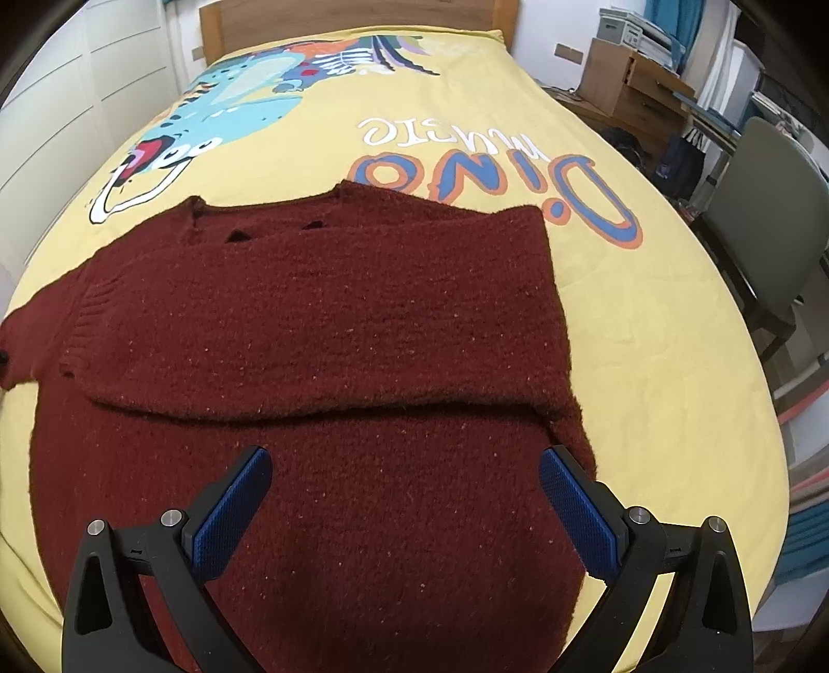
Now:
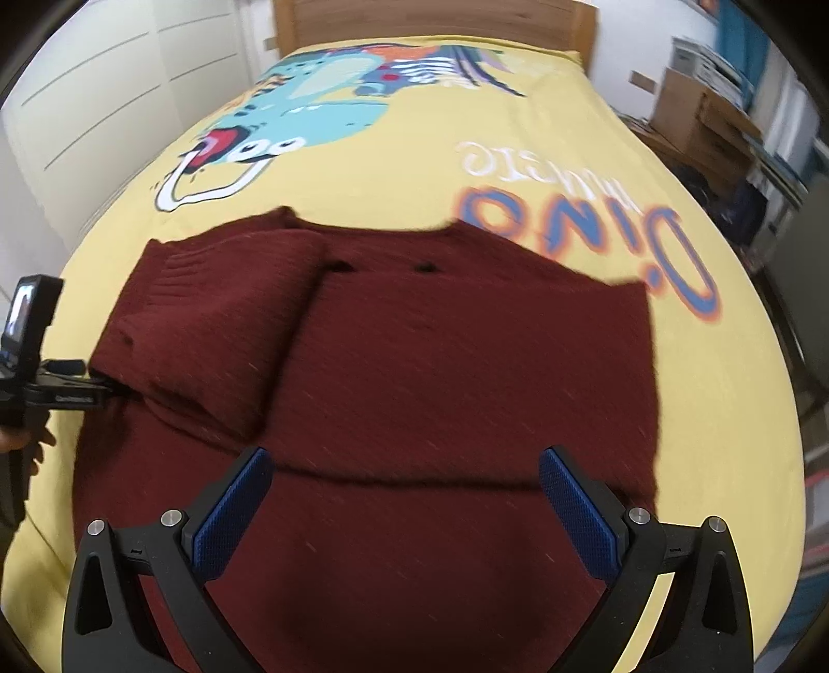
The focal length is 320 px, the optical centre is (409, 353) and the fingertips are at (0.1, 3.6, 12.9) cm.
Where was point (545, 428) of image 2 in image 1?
[435, 351]
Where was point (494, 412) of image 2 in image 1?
[376, 340]
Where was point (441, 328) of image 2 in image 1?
[323, 272]
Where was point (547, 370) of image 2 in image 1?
[429, 295]
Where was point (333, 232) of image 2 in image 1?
[235, 211]
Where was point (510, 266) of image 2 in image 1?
[395, 212]
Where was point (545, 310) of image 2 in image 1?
[426, 243]
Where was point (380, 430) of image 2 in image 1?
[268, 371]
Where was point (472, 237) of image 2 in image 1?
[360, 194]
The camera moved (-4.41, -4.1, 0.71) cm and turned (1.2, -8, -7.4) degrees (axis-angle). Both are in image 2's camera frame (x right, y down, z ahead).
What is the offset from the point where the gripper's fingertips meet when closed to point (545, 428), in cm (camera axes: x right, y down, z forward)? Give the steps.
Same point in image 1: (435, 351)
Lens distortion: too large to triangulate
Depth by eye ≈ 18.0 cm
Right of the camera ≈ 8.4 cm
Down from the camera ≈ 4.6 cm
From the fingertips = (right, down, depth) - fingertips = (8.4, 4.6, 18.0) - (0.1, 3.6, 12.9) = (8.3, 1.0, 5.1) cm
Between the fingers? no
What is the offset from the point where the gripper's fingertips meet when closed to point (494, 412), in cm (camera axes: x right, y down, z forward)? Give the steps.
Same point in image 1: (376, 340)
Lens distortion: small
Without the rotation = (376, 340) rotated by (-1.2, 8, 7.4) degrees = (422, 345)
Shift in x = 422 - 494 = -72 px
Pixels from centre = 422 - 409 = 13 px
Depth = (focal length · move right - pixels from centre · move ahead) / shift = (320 · (-4.41) - 13 · 0.71) / (-72) = (-1411.2 - 9.23) / (-72) = -1420.43 / (-72) = 19.7 cm
Right of the camera ≈ 5.5 cm
Down from the camera ≈ 3.8 cm
From the fingertips = (right, down, depth) - fingertips = (5.5, 3.8, 19.7) - (0.1, 3.6, 12.9) = (5.4, 0.2, 6.8) cm
Between the fingers? no
